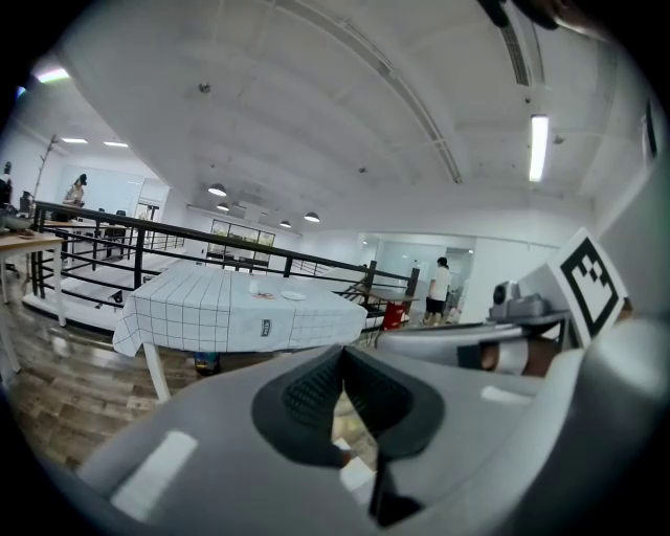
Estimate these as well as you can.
camera range to point (297,366): 70 millimeters
distance from camera to point (448,168): 2478 millimeters
point (403,343) z distance from camera: 101 millimeters
point (355,254) z distance from camera: 5025 millimeters
depth separation point (424,334) to point (293,283): 1225 millimeters
measured depth of point (354,321): 993 millimeters
3D dist point (448,168) to point (297,366): 3866 millimeters
